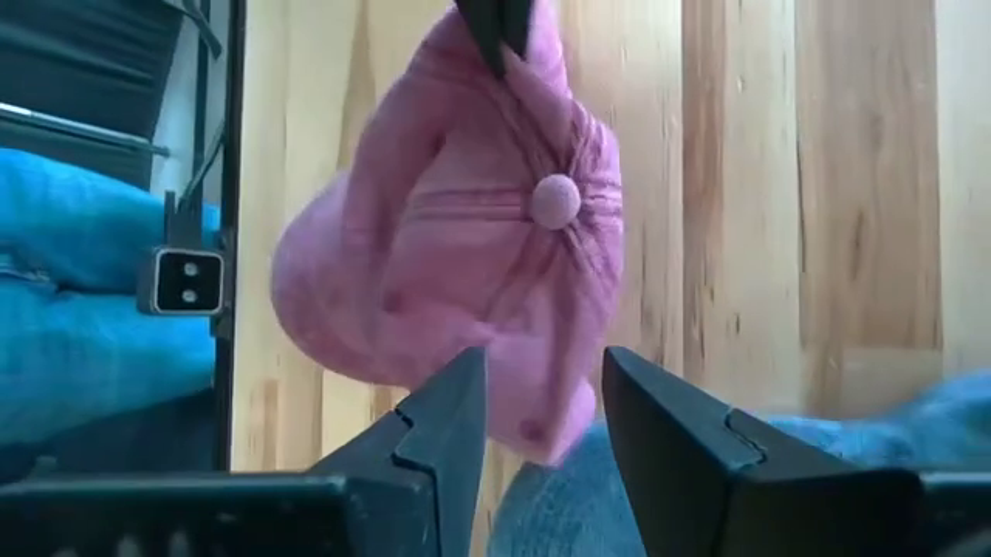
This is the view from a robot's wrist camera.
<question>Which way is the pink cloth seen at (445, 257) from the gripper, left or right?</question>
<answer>Left.</answer>
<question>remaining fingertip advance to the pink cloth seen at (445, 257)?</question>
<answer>7.4 centimeters.</answer>
